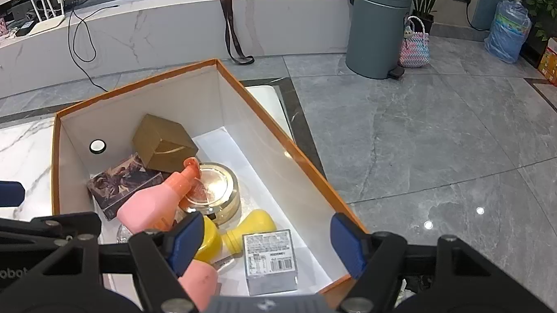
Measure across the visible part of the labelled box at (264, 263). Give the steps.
Real size ~ 4.6 cm
Edges: (244, 266), (295, 259)
Size in pixels = sqrt((295 - 244)**2 + (266 - 259)**2) = 51 px
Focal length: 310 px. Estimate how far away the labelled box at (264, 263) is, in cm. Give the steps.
Depth = focal length * real size / size in pixels = 310 * 4.6 / 51 = 28.0 cm
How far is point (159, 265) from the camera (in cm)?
6.9
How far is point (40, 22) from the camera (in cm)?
119.5
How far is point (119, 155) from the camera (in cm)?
37.8
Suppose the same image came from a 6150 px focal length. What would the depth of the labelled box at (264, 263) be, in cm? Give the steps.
Depth = focal length * real size / size in pixels = 6150 * 4.6 / 51 = 554.7 cm
